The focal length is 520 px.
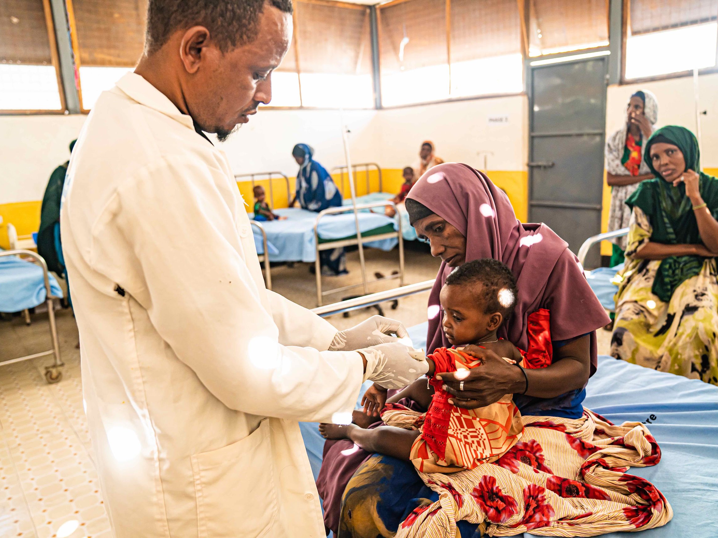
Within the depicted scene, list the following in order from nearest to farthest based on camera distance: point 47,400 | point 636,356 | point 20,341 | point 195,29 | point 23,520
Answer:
1. point 195,29
2. point 23,520
3. point 636,356
4. point 47,400
5. point 20,341

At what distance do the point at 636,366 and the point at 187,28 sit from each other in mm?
2399

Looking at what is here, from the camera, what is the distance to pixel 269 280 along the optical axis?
16.1 feet

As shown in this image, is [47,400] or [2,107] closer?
[47,400]

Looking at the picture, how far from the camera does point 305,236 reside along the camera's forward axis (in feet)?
18.0

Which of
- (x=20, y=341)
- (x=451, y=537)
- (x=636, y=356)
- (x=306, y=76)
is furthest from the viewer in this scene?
(x=306, y=76)

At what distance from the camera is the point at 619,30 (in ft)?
19.2

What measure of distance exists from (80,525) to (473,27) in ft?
24.5

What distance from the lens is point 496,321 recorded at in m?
1.57

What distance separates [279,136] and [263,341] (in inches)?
292

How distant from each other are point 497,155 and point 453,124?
92cm

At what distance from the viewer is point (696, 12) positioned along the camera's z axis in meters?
5.30

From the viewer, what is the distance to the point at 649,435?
5.56ft

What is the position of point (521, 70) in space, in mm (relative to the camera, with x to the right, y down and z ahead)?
(2195, -2691, 7051)

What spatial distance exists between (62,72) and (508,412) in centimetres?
661

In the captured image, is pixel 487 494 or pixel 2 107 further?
pixel 2 107

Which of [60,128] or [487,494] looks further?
[60,128]

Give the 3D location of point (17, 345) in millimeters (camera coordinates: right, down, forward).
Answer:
(-3154, 702, 4806)

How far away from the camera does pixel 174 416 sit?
3.20 ft

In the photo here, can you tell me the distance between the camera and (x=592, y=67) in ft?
20.4

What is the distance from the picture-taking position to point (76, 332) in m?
5.17

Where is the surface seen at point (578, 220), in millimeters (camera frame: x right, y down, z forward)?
(2842, -632, 6764)

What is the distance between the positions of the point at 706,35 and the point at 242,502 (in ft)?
20.8
